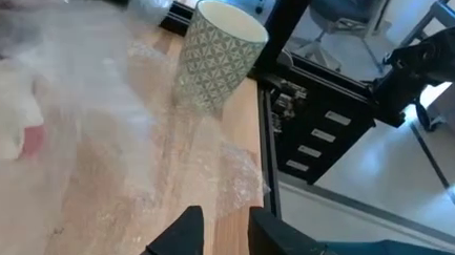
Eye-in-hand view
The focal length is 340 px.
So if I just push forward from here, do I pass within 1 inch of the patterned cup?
no
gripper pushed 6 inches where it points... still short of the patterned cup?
yes
